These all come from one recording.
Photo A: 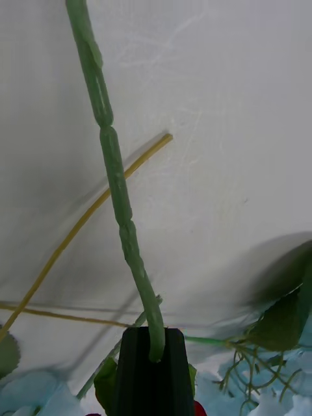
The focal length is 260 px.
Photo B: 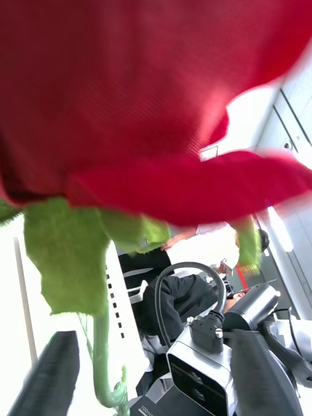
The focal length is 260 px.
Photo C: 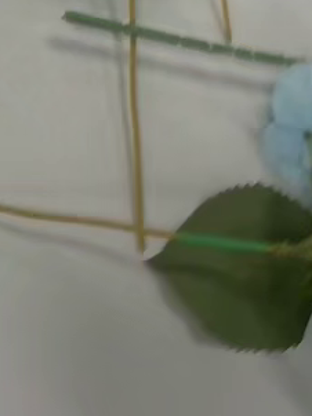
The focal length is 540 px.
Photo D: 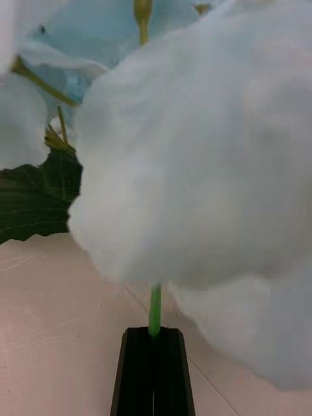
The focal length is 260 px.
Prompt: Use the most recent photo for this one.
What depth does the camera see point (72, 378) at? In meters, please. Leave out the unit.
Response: 0.118

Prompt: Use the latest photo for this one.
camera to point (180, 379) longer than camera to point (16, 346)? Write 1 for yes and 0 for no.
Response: 0

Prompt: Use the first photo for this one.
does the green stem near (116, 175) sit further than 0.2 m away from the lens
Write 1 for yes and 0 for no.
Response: 0

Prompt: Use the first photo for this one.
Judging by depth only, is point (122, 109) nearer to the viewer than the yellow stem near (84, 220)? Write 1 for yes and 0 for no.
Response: 1

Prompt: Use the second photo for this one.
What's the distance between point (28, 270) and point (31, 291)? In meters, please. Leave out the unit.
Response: 0.038

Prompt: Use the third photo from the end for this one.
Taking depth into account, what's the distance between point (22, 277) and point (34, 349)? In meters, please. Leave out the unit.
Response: 0.127

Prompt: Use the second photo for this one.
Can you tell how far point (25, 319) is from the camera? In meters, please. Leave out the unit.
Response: 0.454

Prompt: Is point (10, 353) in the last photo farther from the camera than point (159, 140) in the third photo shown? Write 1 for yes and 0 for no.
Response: 0

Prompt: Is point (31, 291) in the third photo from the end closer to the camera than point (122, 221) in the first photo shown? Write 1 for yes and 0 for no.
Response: 0

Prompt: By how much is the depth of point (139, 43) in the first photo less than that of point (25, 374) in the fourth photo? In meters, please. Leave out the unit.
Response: 0.021

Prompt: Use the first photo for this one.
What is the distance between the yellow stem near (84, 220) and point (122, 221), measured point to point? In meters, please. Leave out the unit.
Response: 0.021

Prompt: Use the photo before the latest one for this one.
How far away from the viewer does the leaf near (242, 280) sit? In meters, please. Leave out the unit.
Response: 0.293

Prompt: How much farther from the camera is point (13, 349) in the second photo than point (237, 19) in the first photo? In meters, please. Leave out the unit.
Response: 0.306

